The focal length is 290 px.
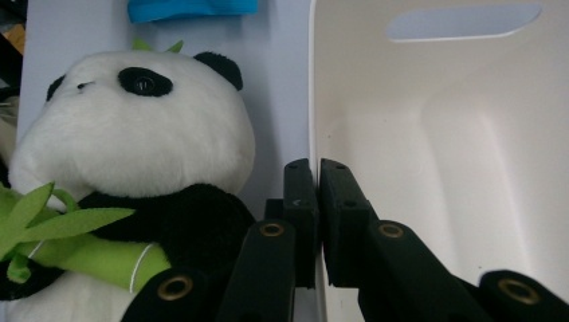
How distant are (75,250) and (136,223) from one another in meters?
0.024

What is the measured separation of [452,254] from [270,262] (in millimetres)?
214

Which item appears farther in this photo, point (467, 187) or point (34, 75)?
point (34, 75)

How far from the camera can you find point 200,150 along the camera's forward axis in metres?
0.150

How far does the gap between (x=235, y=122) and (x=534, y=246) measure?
23.6 centimetres

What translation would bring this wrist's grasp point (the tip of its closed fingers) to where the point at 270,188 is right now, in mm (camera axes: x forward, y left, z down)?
(127, 20, 13)

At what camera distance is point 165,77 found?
16.0 cm

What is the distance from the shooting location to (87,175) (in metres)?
0.131

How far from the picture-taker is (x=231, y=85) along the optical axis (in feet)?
0.622

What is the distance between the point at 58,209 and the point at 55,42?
0.236 m

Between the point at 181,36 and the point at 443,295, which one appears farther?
the point at 181,36

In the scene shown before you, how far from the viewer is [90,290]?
123 mm

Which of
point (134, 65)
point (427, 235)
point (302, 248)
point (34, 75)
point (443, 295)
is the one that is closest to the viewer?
point (443, 295)

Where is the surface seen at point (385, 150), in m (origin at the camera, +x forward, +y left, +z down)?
(0.246, -0.086, -0.010)

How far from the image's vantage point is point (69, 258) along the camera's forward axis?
0.384 feet

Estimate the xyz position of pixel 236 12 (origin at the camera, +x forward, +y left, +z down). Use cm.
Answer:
(25.4, 4.1, -13.1)

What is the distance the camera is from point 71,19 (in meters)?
0.279

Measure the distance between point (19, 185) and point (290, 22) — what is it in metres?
0.244

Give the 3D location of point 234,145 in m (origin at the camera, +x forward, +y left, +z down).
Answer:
(0.164, 0.028, -0.009)

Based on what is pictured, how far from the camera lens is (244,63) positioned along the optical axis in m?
0.268

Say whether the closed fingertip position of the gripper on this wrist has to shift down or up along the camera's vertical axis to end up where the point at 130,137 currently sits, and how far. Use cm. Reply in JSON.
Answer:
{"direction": "up", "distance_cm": 2.0}

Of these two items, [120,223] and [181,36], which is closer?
[120,223]

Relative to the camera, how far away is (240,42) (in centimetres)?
27.4

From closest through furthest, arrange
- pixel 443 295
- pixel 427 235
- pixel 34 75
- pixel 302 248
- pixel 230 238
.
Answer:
pixel 443 295 < pixel 302 248 < pixel 230 238 < pixel 427 235 < pixel 34 75

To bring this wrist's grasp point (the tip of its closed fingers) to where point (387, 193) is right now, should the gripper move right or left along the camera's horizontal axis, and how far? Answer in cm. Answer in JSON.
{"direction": "right", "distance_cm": 7.5}

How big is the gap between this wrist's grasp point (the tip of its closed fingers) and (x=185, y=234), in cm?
5.5

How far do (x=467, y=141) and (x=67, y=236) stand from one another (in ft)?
0.892
